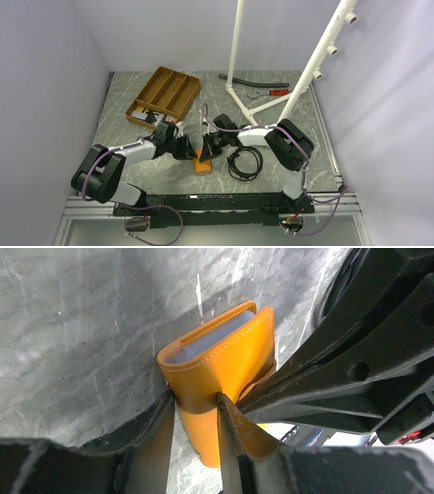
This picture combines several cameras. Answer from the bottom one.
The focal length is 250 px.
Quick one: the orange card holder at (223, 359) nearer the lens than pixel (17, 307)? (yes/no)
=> No.
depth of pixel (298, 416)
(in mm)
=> 161
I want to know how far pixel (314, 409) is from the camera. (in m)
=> 0.144
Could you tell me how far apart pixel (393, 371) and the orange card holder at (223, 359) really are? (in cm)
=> 7.5
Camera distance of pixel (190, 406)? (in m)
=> 0.147
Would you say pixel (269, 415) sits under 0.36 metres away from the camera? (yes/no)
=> Yes.
